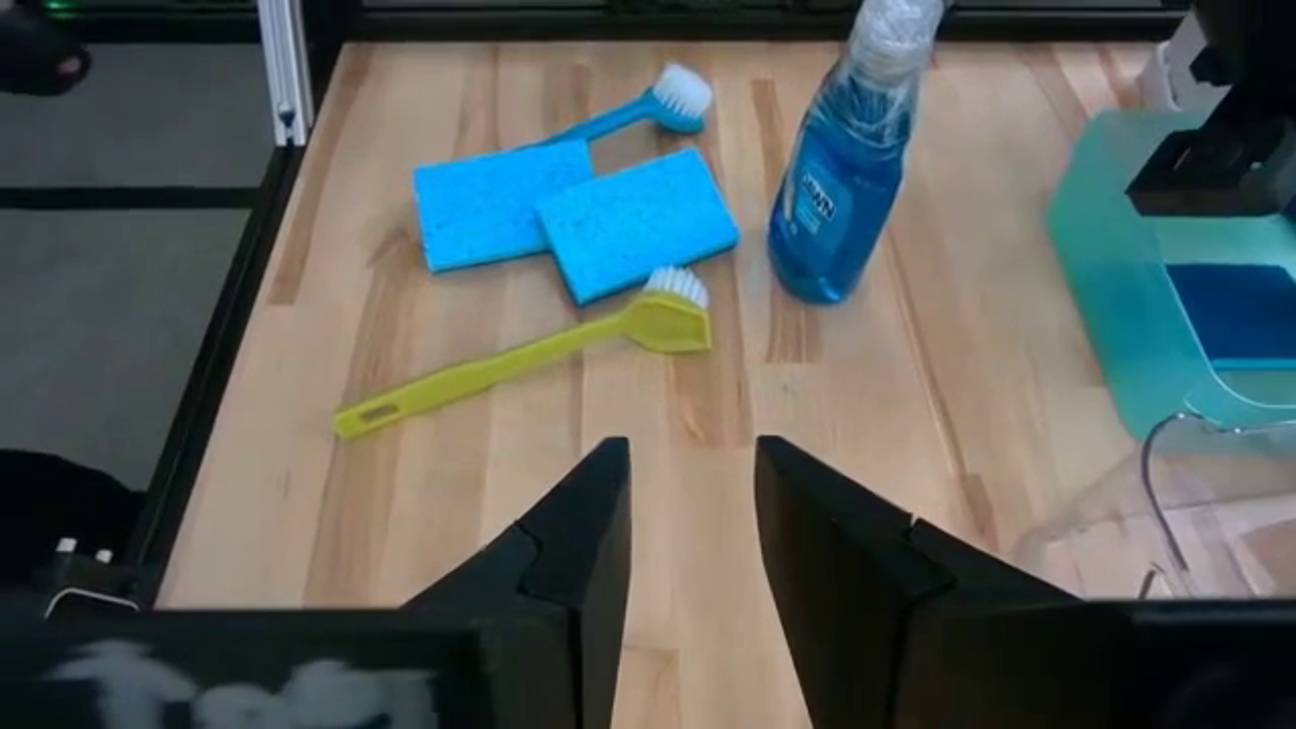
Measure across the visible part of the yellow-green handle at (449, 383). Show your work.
Physical span ~ 15.0 cm
Edges: (335, 426), (620, 321)
Span in the image = sqrt((620 - 335)**2 + (426 - 321)**2) = 304 px
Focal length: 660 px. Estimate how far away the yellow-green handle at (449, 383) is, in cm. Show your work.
Distance = focal length * physical span / span in the image = 660 * 15.0 / 304 = 32.6 cm
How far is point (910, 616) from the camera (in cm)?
6.3
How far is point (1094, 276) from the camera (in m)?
0.360
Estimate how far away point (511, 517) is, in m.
0.310
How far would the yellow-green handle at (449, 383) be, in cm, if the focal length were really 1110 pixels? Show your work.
Distance = focal length * physical span / span in the image = 1110 * 15.0 / 304 = 54.8 cm
